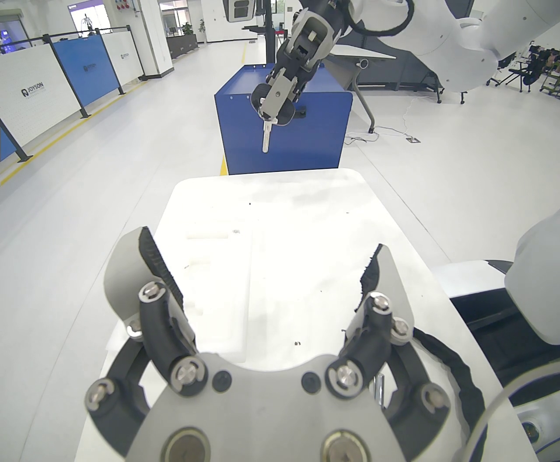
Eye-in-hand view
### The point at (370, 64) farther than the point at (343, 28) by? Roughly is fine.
about 3075 mm

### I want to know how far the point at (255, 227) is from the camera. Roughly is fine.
about 518 mm

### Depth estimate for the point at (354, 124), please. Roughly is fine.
about 2634 mm

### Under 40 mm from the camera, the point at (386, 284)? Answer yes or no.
no

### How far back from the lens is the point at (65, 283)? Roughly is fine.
about 1170 mm

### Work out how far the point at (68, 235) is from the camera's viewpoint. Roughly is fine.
about 1447 mm

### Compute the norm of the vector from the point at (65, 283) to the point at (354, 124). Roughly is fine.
about 3221 mm

